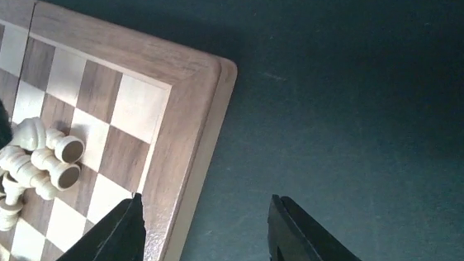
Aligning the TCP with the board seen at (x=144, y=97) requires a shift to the left.
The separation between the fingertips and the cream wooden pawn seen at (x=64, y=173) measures 4.8 inches.
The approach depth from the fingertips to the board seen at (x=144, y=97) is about 3.3 inches.
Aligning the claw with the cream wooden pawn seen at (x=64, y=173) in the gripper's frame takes 3.2 inches left and 1.9 inches down.
